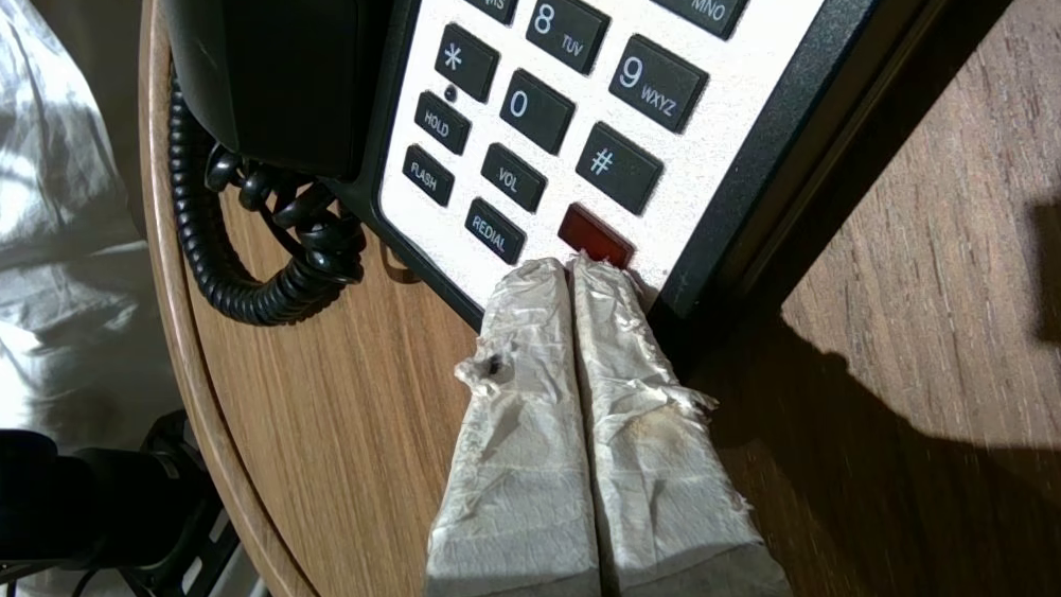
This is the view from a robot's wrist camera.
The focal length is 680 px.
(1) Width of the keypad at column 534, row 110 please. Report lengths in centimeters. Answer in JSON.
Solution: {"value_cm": 1.0}
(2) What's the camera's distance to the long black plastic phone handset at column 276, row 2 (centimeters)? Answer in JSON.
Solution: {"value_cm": 13.4}
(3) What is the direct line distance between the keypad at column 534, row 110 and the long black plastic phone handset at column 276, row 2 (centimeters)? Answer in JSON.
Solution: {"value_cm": 5.8}
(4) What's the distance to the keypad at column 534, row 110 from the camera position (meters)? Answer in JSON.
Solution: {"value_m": 0.124}
